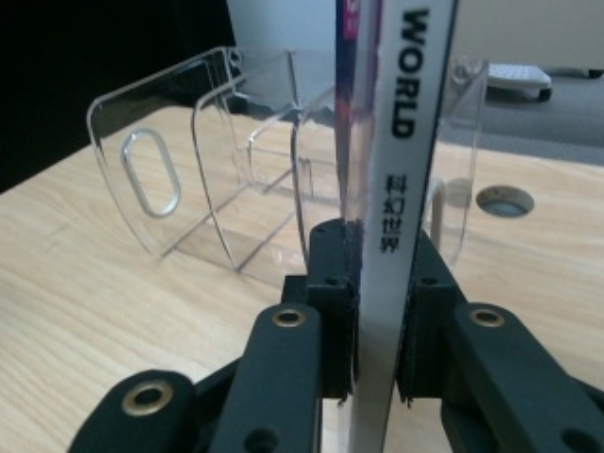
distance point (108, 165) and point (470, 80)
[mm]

264 mm

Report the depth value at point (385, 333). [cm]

7.3 cm

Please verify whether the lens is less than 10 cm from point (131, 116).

no

